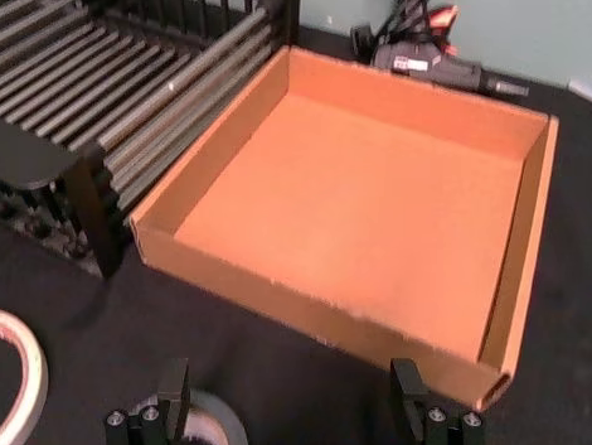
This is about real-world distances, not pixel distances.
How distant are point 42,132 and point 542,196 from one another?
1.087 feet

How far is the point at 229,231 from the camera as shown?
30.9 cm

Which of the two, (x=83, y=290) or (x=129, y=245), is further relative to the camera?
(x=129, y=245)

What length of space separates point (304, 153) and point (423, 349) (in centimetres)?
17.9

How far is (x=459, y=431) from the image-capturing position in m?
0.153

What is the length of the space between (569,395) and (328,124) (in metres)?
0.238

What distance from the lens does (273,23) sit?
357 mm

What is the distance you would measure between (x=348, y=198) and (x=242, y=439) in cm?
17.0

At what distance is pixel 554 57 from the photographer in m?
0.413

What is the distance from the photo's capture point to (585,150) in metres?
0.373

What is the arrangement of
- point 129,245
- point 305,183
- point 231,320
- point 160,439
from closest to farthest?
point 160,439, point 231,320, point 129,245, point 305,183

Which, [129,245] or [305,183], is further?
[305,183]

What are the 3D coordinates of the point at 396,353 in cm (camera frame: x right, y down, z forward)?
(4.8, 6.3, 23.9)

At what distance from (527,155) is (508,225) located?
0.217 ft

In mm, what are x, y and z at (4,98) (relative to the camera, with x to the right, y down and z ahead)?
(-231, -98, 381)

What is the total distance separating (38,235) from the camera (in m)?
0.291

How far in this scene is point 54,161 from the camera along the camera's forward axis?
0.219 meters

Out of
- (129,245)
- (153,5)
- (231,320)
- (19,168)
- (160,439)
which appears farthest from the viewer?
(153,5)

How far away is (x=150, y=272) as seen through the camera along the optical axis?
28.6 cm

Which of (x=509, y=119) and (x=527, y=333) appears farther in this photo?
(x=509, y=119)

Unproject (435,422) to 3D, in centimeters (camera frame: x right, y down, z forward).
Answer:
(4.3, 6.2, 15.4)

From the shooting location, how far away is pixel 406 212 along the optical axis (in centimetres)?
32.5

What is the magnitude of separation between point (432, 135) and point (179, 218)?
19.9cm
